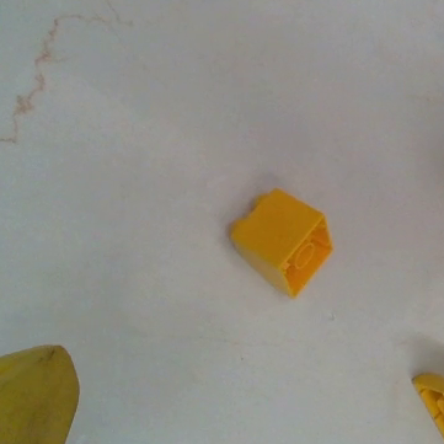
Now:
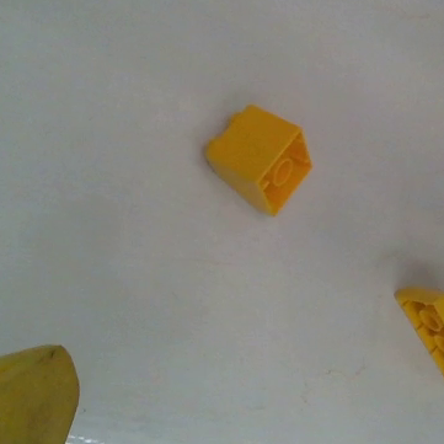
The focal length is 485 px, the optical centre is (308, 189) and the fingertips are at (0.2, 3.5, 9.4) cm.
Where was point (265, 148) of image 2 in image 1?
[288, 231]
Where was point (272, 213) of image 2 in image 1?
[292, 295]
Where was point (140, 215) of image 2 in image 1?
[163, 291]
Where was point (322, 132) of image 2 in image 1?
[344, 214]
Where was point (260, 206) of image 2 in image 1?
[280, 287]
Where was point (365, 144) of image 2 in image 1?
[386, 227]
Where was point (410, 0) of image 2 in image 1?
[431, 87]
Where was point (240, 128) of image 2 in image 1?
[265, 211]
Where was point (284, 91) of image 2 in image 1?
[309, 174]
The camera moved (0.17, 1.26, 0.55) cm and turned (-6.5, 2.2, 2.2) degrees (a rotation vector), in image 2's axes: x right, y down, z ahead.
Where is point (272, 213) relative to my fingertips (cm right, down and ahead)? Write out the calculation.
In image 1: (292, 295)
Lens distortion: small
With the camera's turn undone = (292, 295) rotated by (6.5, -2.2, -2.2) degrees = (277, 240)
Disparity in y = 240 − 213 = 27 px
Pixels from centre = 240 − 189 = 51 px
Depth = (focal length × move down − pixels from centre × move ahead) ÷ disparity = (485 × 1.26 − 51 × 0.55) ÷ 27 = (611.1 − 28.05) ÷ 27 = 583.05 ÷ 27 = 21.6 cm
Right of the camera = (x − centre x) × depth ÷ focal length = (272 − 308) × 21.6 ÷ 485 = -1.6 cm
Down from the camera = (y − centre y) × depth ÷ focal length = (213 − 189) × 21.6 ÷ 485 = 1.1 cm
Offset = (right, down, depth) − fingertips = (-1.6, 1.1, 21.6) − (0.2, 3.5, 9.4) = (-1.8, -2.4, 12.2) cm
Would the fingertips close on that exact spot? no
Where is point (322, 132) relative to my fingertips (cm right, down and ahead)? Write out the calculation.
In image 1: (344, 214)
Lens distortion: small
With the camera's turn undone = (344, 214) rotated by (6.5, -2.2, -2.2) degrees = (325, 158)
Disparity in y = 158 − 132 = 26 px
Pixels from centre = 158 − 189 = -31 px
Depth = (focal length × move down − pixels from centre × move ahead) ÷ disparity = (485 × 1.26 − (-31) × 0.55) ÷ 26 = (611.1 − (-17.05)) ÷ 26 = 628.15 ÷ 26 = 24.2 cm
Right of the camera = (x − centre x) × depth ÷ focal length = (322 − 308) × 24.2 ÷ 485 = 0.7 cm
Down from the camera = (y − centre y) × depth ÷ focal length = (132 − 189) × 24.2 ÷ 485 = -2.8 cm
Offset = (right, down, depth) − fingertips = (0.7, -2.8, 24.2) − (0.2, 3.5, 9.4) = (0.5, -6.3, 14.8) cm
Would the fingertips close on that exact spot? no
